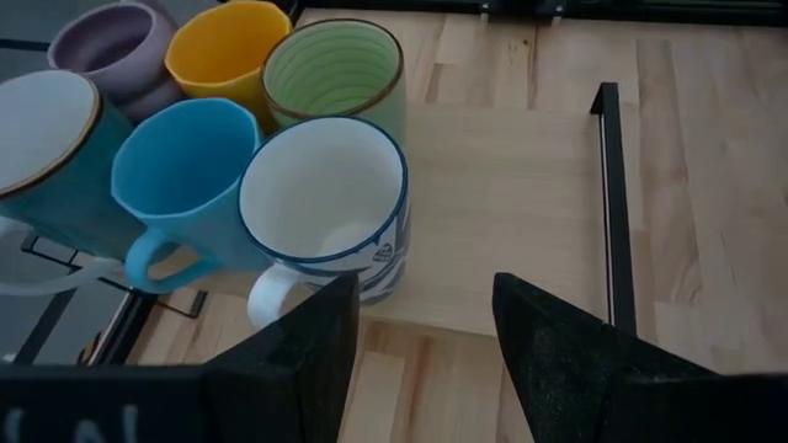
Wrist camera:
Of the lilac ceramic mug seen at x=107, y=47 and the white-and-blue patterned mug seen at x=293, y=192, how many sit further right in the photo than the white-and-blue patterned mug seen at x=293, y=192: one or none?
none
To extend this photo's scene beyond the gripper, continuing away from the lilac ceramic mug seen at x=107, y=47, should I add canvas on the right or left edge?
right
